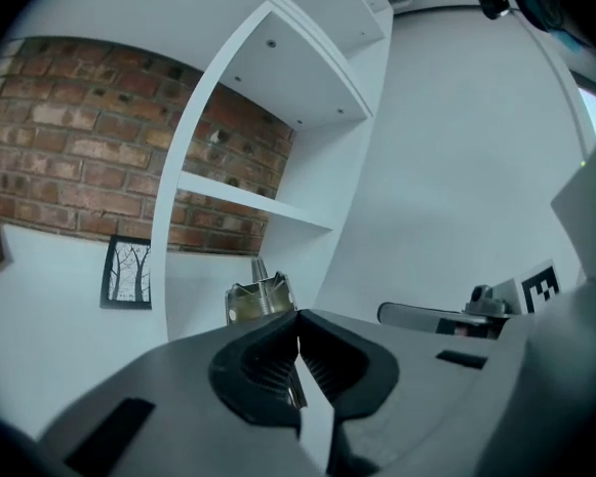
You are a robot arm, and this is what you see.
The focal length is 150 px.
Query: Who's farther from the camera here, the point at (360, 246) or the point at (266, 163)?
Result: The point at (360, 246)
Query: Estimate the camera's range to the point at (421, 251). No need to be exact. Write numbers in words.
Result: Forty-four centimetres
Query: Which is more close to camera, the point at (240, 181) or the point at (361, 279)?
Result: The point at (240, 181)
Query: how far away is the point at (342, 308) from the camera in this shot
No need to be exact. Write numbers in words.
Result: Sixty-one centimetres
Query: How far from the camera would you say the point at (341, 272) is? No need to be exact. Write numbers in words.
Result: Sixty-four centimetres
